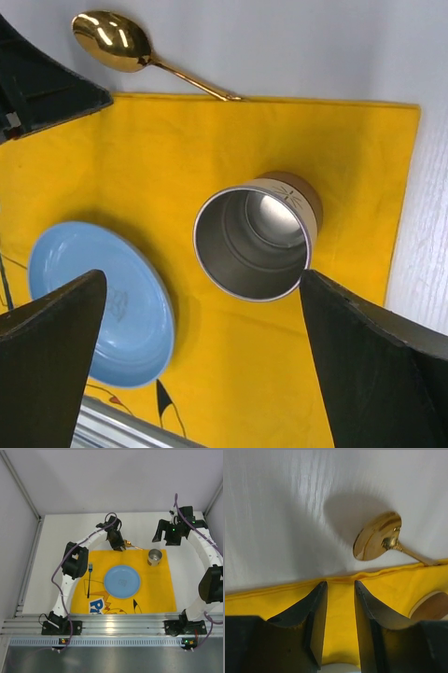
Input: Give me the difference in range between the plate at (113, 318) and the spot at pixel (267, 37), the first being farther.
Output: Just about 15 cm.
Input: Depth of the cup at (253, 243) from the viewer?
Output: About 30 cm from the camera.
Input: How far does the spot at pixel (386, 251) lie from the point of view of this shot?
Output: Looks like 28 cm.
Input: What's the camera depth reading for the spot at pixel (169, 217)?
Output: Approximately 34 cm.
Input: I want to know how far the spot at pixel (0, 381) is from the camera.
Output: It's roughly 7 cm from the lens.
Input: I want to know how far the cup at (253, 243) is from the plate at (113, 318).
Output: Around 21 cm, point to point.
